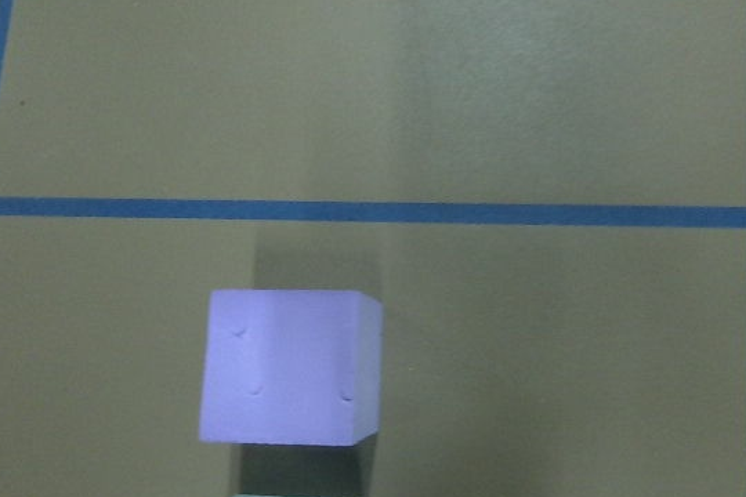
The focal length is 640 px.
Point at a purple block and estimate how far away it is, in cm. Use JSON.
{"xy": [292, 355], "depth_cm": 24.9}
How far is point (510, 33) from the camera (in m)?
0.322
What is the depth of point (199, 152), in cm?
33.1
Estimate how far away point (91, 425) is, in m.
0.316
